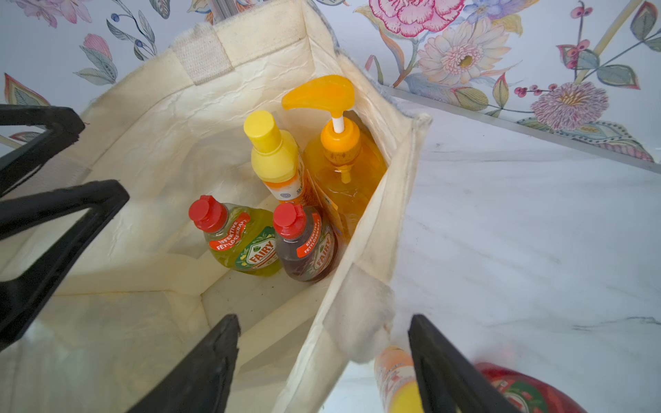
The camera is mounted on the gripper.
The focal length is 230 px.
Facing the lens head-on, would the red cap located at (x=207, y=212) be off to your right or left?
right
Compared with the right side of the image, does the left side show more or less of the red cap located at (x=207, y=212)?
more
